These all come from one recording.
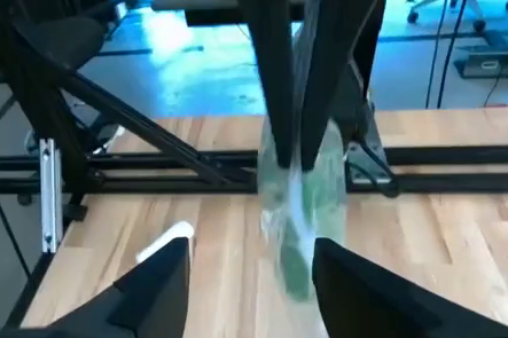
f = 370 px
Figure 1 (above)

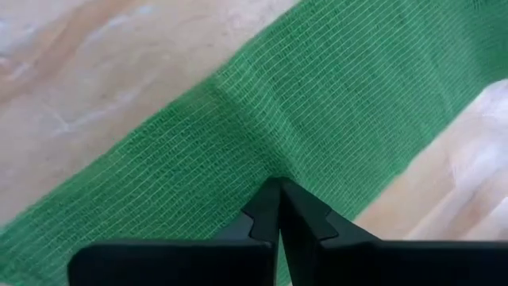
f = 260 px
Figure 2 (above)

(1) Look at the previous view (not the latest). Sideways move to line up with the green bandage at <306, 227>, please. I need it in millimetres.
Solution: 20 mm right
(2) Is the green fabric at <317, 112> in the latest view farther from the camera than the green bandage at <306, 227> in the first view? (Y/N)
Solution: N
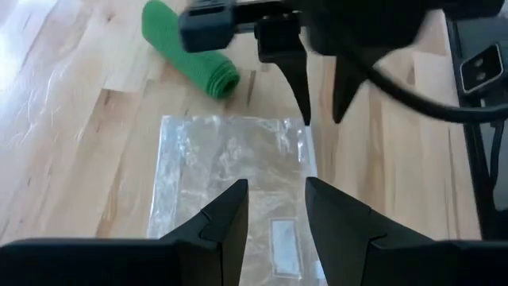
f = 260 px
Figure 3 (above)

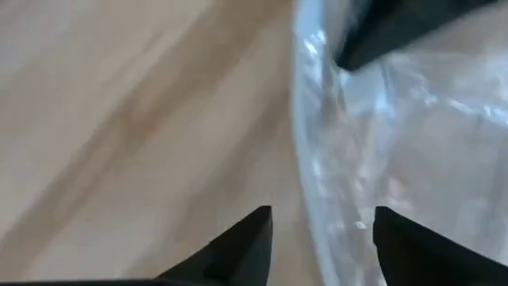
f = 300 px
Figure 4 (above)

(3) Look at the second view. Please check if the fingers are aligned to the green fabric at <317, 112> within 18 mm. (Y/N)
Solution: N
